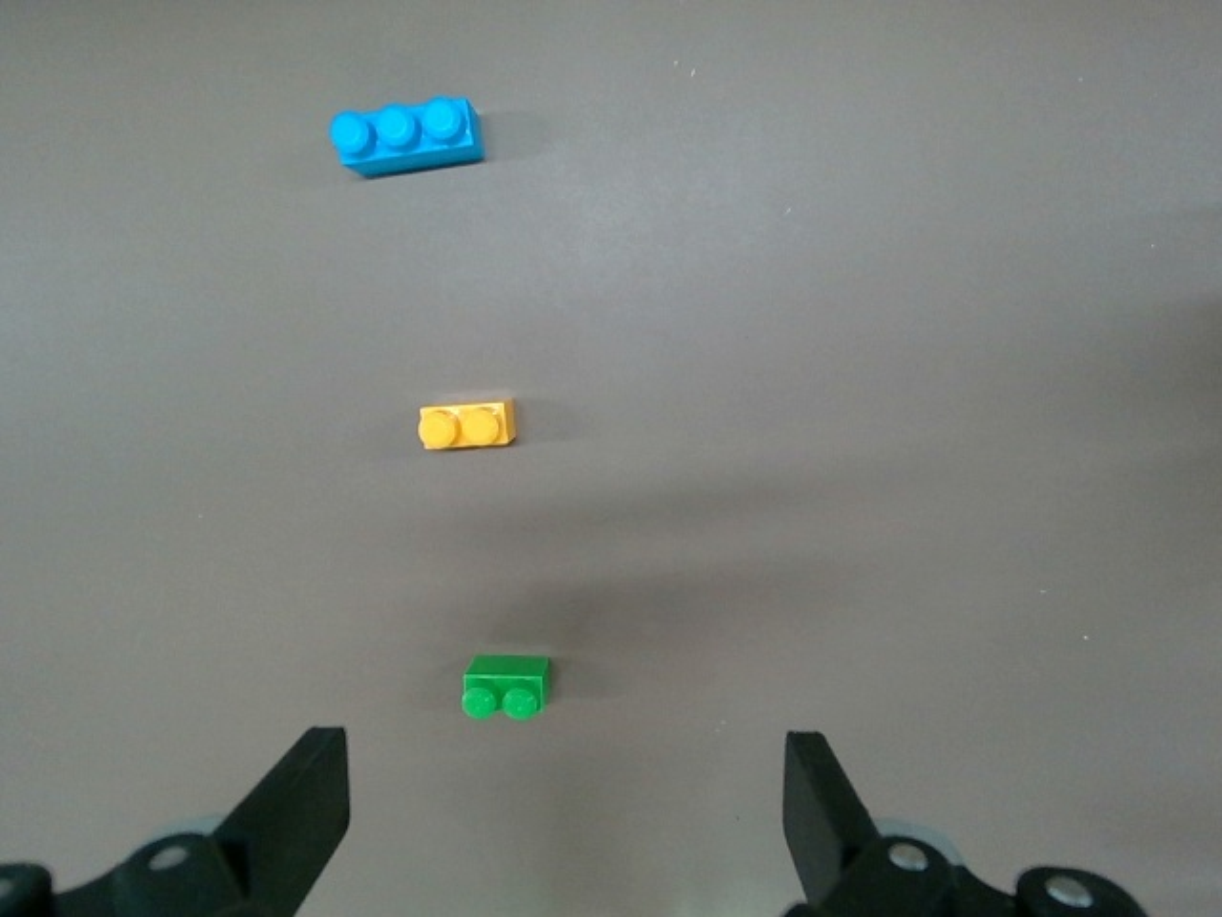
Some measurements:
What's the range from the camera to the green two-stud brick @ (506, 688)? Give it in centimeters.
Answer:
57.6
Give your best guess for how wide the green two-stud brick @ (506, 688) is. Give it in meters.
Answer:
0.067
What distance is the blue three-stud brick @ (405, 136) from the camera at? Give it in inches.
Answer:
19.7
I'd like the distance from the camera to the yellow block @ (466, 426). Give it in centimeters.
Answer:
53.5
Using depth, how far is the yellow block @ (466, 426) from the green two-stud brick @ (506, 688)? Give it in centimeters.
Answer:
20.7
